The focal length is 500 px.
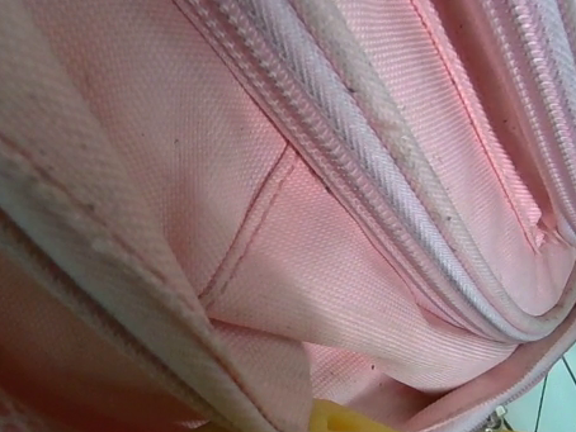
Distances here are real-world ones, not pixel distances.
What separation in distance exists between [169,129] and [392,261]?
0.051 meters

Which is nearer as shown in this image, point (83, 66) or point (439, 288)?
point (83, 66)

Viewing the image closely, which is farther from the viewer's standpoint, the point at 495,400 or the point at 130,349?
the point at 495,400

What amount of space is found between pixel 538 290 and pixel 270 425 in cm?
10.0

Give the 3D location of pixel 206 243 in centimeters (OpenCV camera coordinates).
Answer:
(-1.3, 0.4, 7.7)

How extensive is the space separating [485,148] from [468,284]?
0.110 ft

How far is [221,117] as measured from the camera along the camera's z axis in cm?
7.8

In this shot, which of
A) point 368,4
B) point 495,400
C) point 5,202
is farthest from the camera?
point 495,400

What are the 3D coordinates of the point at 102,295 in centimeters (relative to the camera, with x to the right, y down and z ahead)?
(-2.3, 1.0, 6.0)

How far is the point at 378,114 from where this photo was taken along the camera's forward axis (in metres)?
0.084

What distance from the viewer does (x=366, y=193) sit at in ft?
0.294

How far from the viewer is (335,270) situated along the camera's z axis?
0.297 feet

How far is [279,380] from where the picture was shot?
0.081 meters

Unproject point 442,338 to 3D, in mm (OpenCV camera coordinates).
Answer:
(34, 27, 109)

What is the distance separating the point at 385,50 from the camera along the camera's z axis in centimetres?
9.3

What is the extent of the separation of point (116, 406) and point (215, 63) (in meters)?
0.056

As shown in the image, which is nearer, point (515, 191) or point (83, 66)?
point (83, 66)

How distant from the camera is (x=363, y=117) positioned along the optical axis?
3.27 inches

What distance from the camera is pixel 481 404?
0.400ft

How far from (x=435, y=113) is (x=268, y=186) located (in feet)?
0.142

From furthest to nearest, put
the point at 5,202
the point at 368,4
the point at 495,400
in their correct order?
the point at 495,400 → the point at 368,4 → the point at 5,202

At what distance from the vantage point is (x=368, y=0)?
89 mm

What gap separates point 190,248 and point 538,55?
81 millimetres
